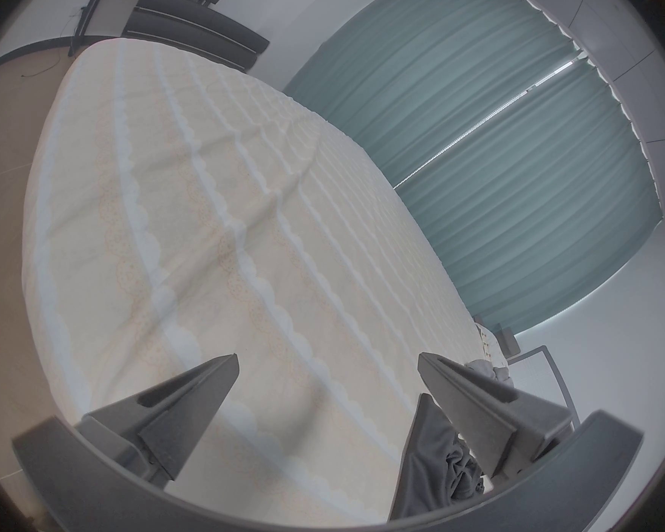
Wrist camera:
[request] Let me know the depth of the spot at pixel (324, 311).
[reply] Approx. 20 cm.
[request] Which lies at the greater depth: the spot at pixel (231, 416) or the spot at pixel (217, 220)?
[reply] The spot at pixel (217, 220).
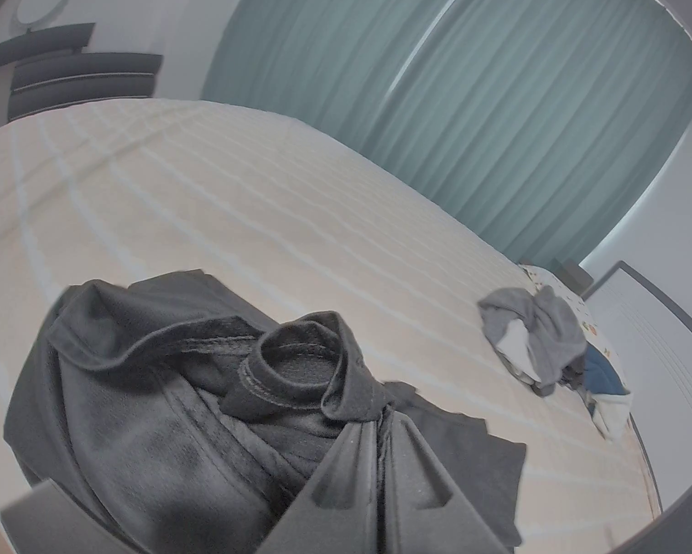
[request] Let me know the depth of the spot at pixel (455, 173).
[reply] Approx. 130 cm.
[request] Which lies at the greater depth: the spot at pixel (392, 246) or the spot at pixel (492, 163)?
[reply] The spot at pixel (492, 163).
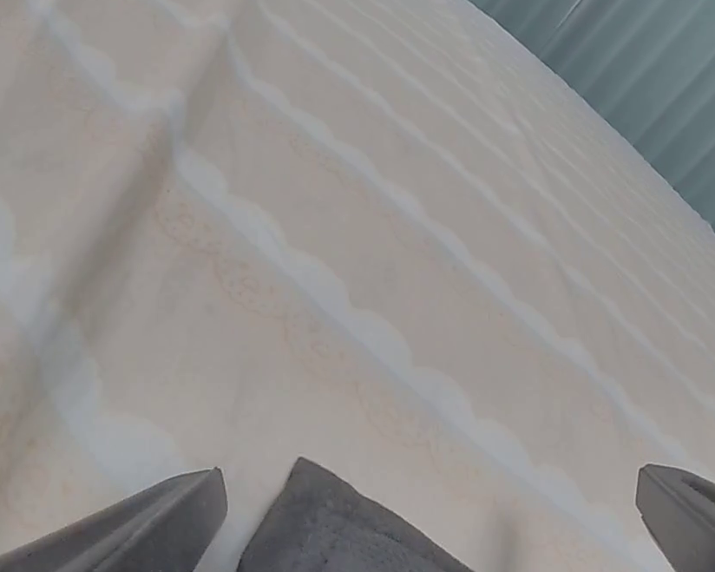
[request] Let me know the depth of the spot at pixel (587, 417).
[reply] Approx. 18 cm.
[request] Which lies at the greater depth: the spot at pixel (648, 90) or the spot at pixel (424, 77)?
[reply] The spot at pixel (648, 90).
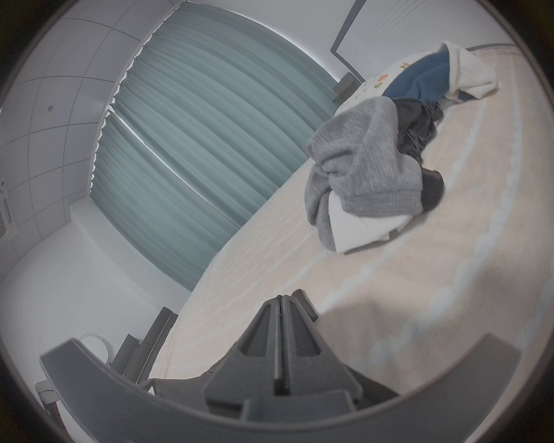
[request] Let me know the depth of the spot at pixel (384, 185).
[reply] Approx. 11 cm.
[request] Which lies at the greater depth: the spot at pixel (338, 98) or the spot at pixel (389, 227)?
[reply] The spot at pixel (338, 98).
